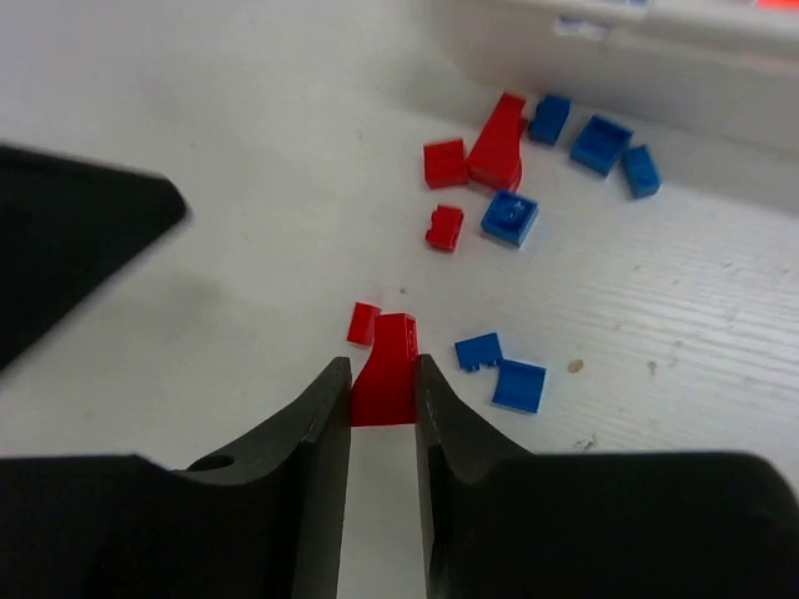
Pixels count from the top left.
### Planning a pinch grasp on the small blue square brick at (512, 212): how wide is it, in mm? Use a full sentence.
Width-wise, the small blue square brick at (512, 212) comes in at 17 mm.

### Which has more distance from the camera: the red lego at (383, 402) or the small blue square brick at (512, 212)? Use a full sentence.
In terms of distance to the camera, between the small blue square brick at (512, 212) and the red lego at (383, 402) the larger belongs to the small blue square brick.

